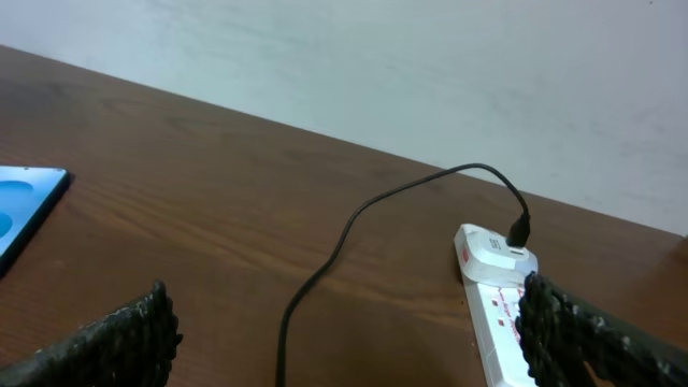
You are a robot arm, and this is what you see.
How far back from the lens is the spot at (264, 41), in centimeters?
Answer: 55.5 cm
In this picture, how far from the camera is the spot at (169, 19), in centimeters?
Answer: 56.0 cm
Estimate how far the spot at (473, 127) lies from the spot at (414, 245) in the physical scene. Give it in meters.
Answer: 0.274 m
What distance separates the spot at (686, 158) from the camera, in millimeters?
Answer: 547 mm
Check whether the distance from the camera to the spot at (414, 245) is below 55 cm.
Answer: yes
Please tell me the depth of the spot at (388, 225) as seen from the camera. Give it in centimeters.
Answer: 42.6 cm
